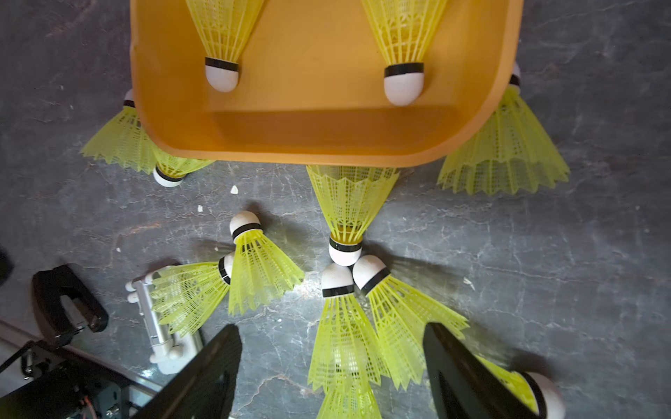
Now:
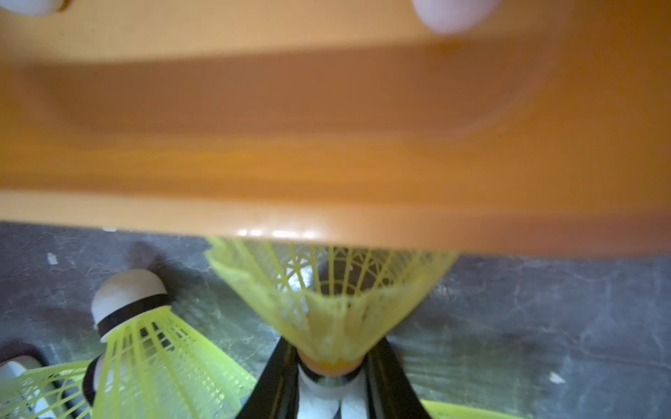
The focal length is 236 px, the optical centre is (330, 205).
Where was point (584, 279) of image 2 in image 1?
[476, 223]
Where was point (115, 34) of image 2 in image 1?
[256, 99]
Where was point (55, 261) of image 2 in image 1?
[201, 209]
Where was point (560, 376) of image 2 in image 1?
[468, 280]
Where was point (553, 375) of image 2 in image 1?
[464, 279]
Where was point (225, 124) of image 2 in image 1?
[302, 140]
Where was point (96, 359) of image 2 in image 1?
[223, 257]
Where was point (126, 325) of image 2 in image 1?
[246, 233]
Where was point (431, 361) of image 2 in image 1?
[399, 270]
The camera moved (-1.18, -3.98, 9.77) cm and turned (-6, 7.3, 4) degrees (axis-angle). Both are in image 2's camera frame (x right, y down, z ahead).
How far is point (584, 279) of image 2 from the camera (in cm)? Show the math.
Match in image 1: (476, 223)
Lens distortion: small
Without the rotation = (476, 223) rotated by (6, -7.3, -4) degrees = (437, 189)
Disparity in x = 437 − 584 = -147 px
Pixels from centre = 437 − 330 = 107 px
Depth = (focal length × move right − pixels from centre × move ahead) / disparity = (236 × (-1.18) − 107 × 9.77) / (-147) = (-278.48 − 1045.39) / (-147) = -1323.87 / (-147) = 9.0 cm
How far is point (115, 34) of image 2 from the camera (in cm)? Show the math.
Match in image 1: (256, 99)
Lens distortion: small, but non-square pixels can throw off triangulation
Depth by eye ≈ 9.8 cm
